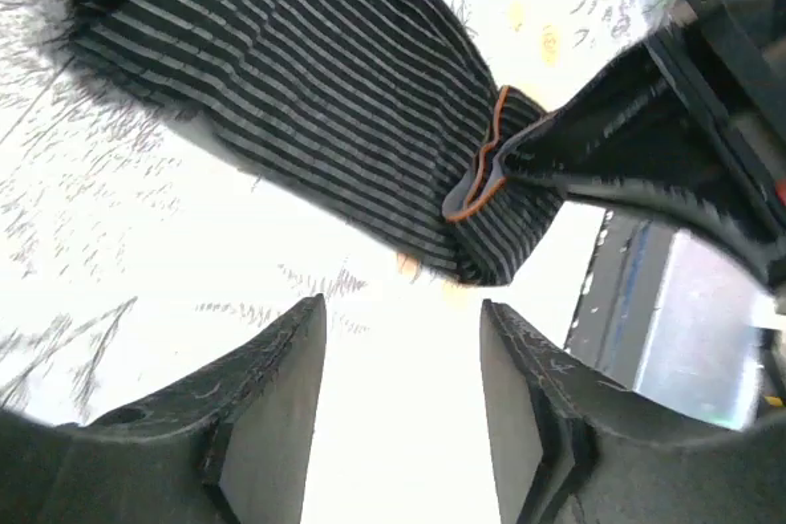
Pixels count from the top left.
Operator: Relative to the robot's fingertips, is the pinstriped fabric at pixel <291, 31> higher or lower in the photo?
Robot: Higher.
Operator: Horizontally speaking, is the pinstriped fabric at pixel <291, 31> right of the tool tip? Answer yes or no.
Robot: No.
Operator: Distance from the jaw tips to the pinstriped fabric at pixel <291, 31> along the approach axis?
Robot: Approx. 0.094 meters.
